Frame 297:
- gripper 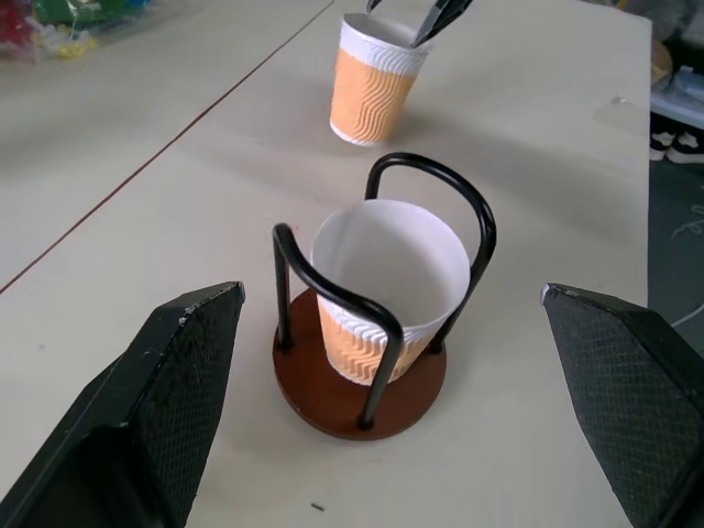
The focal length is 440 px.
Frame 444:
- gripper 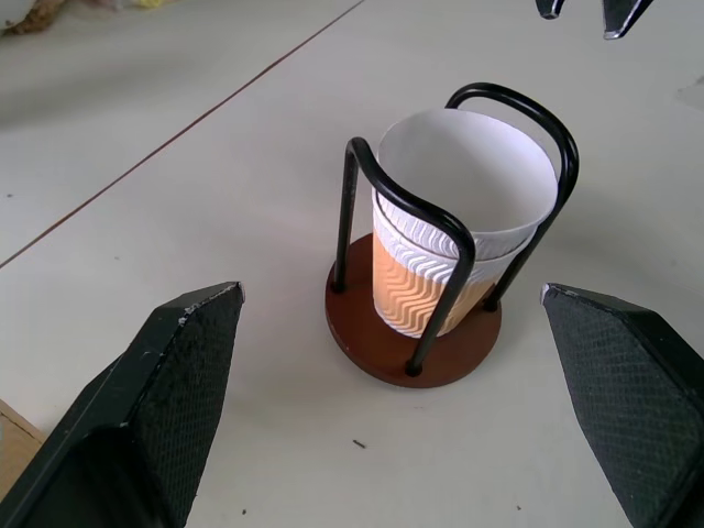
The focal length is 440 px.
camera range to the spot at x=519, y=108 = 18cm.
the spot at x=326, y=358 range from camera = 24cm.
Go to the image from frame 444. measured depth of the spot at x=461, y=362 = 23cm.
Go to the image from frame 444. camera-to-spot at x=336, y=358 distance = 24cm.
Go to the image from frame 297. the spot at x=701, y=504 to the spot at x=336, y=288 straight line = 11cm.
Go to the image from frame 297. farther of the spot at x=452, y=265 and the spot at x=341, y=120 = The spot at x=341, y=120.
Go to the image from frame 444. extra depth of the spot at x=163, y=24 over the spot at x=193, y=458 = 34cm.
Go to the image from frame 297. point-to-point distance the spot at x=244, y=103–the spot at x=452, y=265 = 29cm.
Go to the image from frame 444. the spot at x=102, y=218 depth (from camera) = 28cm.
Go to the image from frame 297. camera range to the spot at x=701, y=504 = 6cm.
